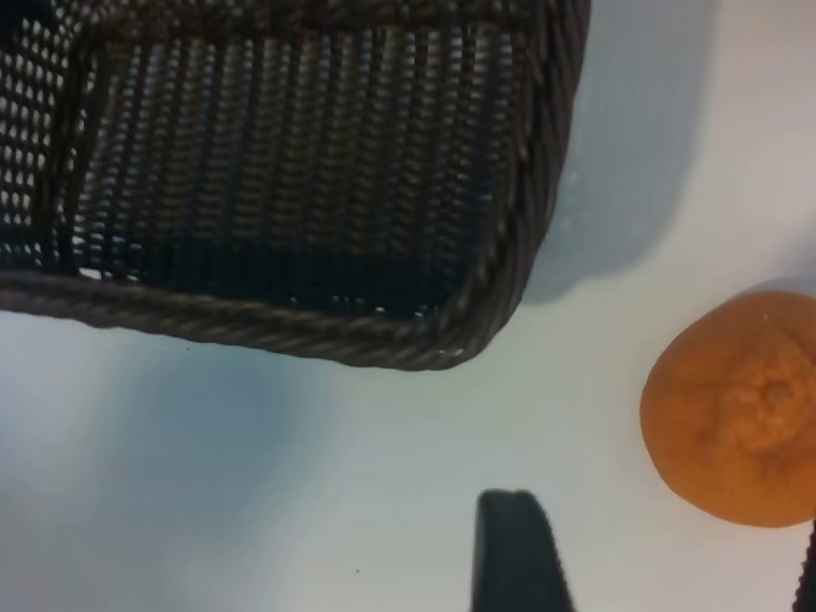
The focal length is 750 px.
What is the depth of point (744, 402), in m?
0.267
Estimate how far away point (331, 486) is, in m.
0.385
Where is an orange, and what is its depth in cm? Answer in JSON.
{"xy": [743, 417], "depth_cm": 26.6}
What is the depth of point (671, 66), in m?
0.357
